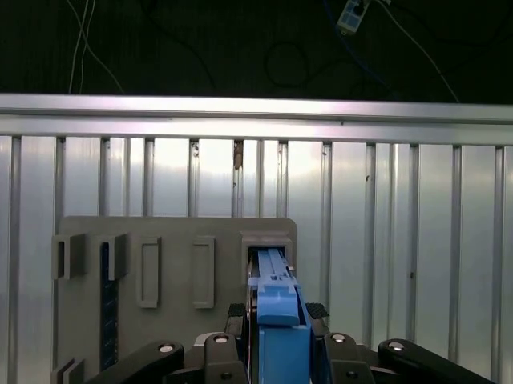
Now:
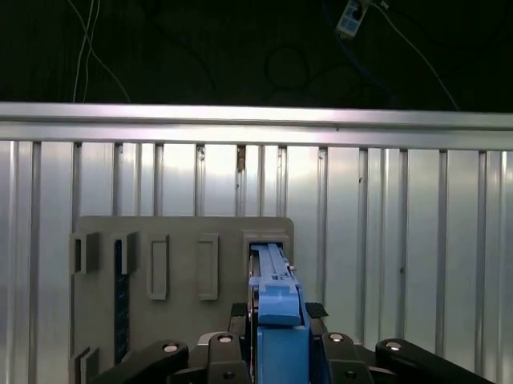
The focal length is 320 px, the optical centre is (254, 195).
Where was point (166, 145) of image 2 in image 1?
[157, 140]
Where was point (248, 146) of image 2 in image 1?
[245, 141]
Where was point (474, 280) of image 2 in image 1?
[491, 285]
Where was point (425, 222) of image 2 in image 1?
[437, 223]
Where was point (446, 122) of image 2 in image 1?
[460, 114]
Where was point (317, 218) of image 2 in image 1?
[320, 219]
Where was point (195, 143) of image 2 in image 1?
[188, 138]
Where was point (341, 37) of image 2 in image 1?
[341, 33]
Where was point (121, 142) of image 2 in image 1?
[108, 136]
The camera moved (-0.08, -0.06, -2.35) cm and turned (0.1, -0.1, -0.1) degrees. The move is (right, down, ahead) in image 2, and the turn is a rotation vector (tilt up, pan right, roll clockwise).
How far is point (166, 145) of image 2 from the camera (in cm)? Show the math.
Same point in image 1: (157, 140)
Lens distortion: small
Without the rotation = (157, 140) rotated by (-0.1, 0.1, 0.1) degrees = (158, 140)
Shift in x = 158 - 166 = -8 px, too small to triangulate
Depth by eye: about 30.9 cm
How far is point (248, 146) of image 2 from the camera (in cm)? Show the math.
Same point in image 1: (245, 141)
Lens distortion: small
Without the rotation = (245, 141) rotated by (-0.1, 0.1, 0.1) degrees = (246, 142)
Shift in y = 142 - 146 = -4 px, too small to triangulate
Depth by eye: about 31.0 cm
